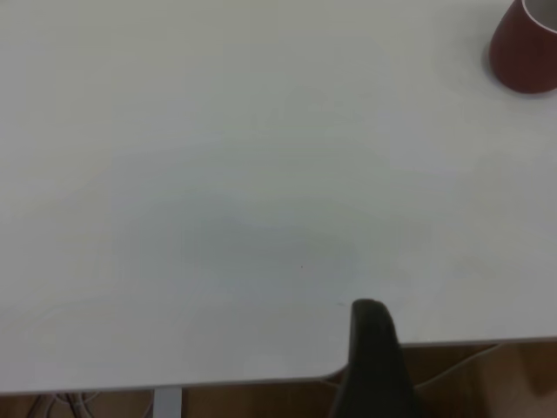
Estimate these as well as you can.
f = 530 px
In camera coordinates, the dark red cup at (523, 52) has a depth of 20.2 inches.
